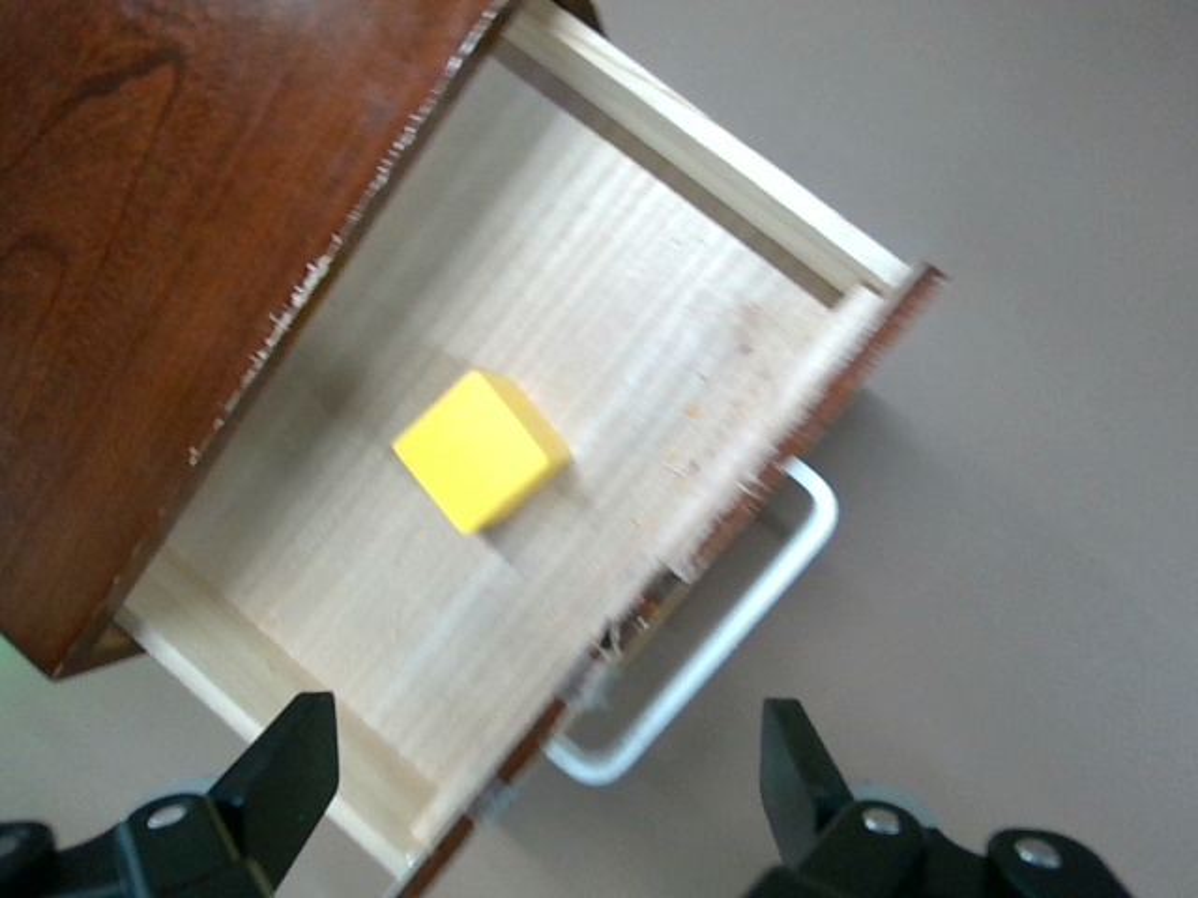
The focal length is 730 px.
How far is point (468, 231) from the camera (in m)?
0.339
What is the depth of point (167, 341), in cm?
27.3
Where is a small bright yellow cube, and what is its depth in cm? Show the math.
Location: (480, 448)
Edge pixels: (438, 399), (522, 500)
Span in pixels = sqrt((522 - 438)^2 + (500 - 399)^2) = 131 px
Actual span: about 5.3 cm
Distance = focal length * actual span / span in pixels = 730 * 5.3 / 131 = 29.5 cm
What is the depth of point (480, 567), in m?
0.346
